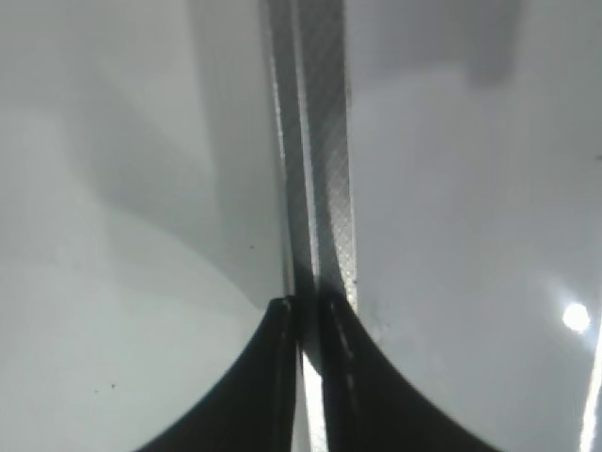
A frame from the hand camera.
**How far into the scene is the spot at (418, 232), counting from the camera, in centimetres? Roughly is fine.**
13 centimetres.

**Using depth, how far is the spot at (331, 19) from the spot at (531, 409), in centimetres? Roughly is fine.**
14 centimetres.

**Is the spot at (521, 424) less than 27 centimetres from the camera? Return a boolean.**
True

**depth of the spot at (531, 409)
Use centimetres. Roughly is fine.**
16 centimetres.

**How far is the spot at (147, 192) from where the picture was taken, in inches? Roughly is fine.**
5 inches.

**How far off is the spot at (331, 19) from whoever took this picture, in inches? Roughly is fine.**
4 inches.

